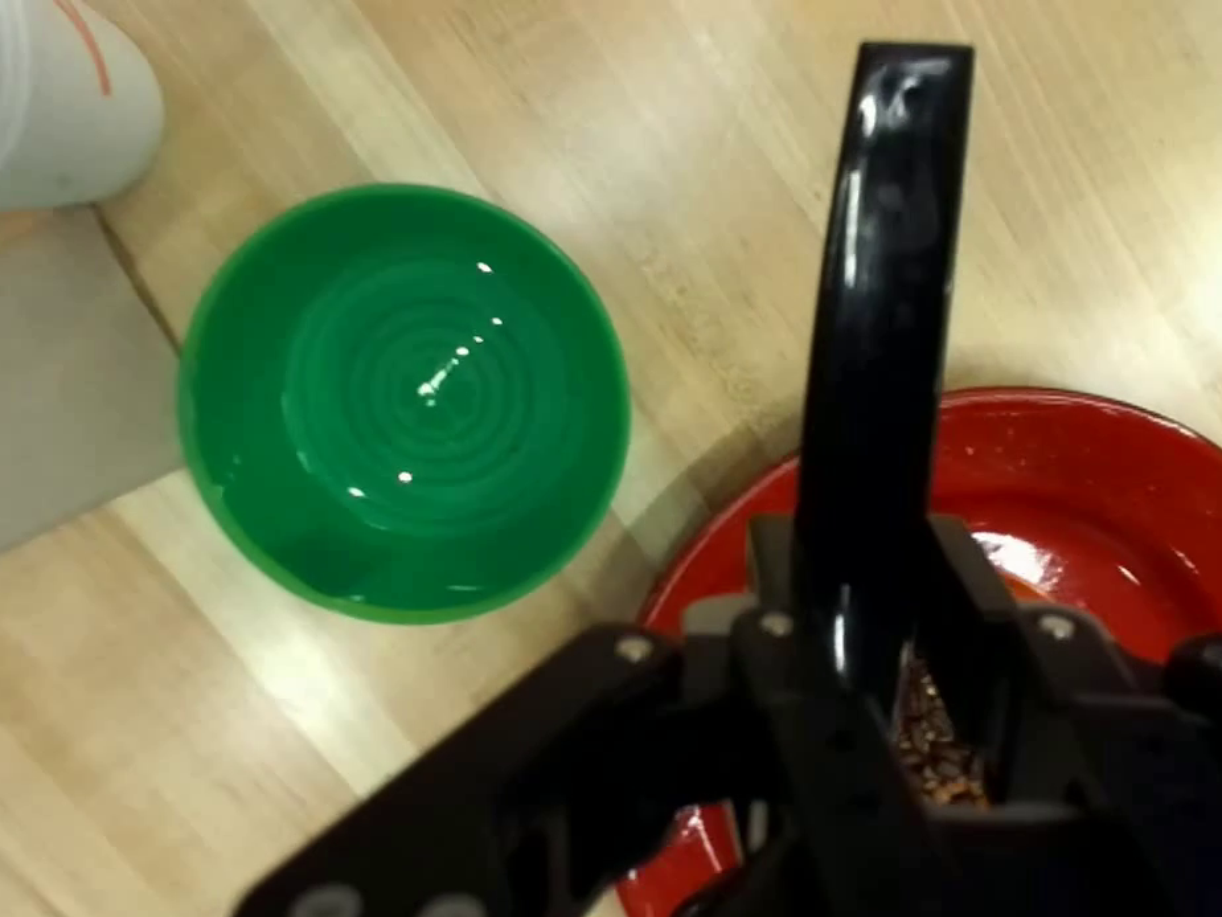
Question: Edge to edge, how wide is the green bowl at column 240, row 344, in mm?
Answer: 119 millimetres

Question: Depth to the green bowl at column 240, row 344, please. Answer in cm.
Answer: 27.0 centimetres

